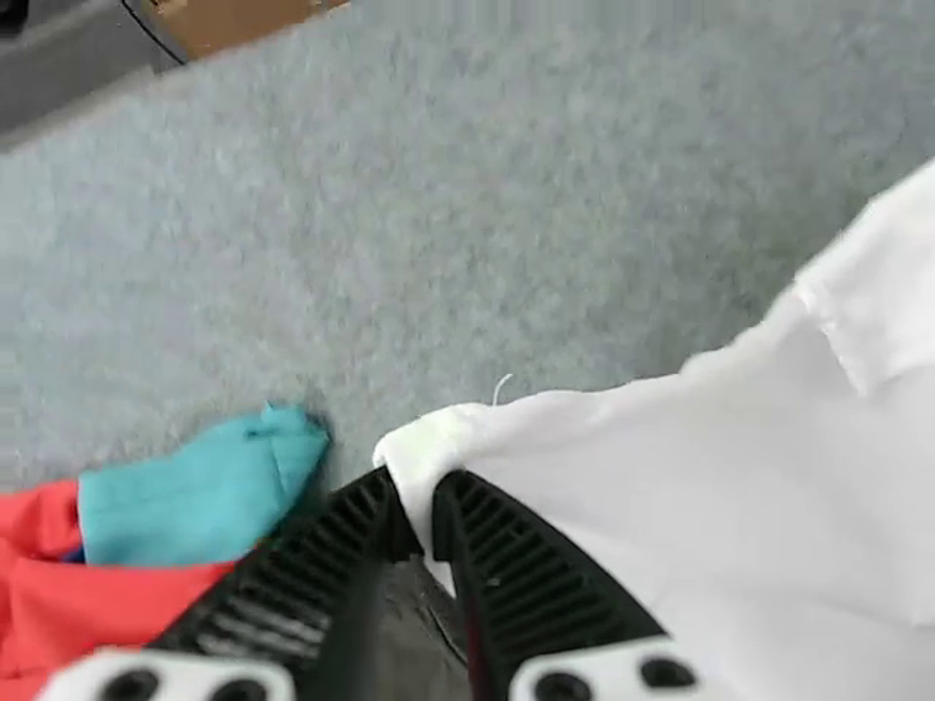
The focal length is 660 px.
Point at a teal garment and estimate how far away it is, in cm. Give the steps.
Position in the image: (199, 504)
Endpoints: (83, 545), (322, 456)
Apparent size = sqrt((322 - 83)**2 + (545 - 456)**2) = 255 px
Actual size ~ 11.4 cm
Depth = focal length * actual size / apparent size = 660 * 11.4 / 255 = 29.5 cm
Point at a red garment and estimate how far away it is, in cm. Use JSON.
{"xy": [63, 612], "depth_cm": 28.2}
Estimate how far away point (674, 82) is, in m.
0.33
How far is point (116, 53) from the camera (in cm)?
133.8
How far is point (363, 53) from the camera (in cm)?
37.0
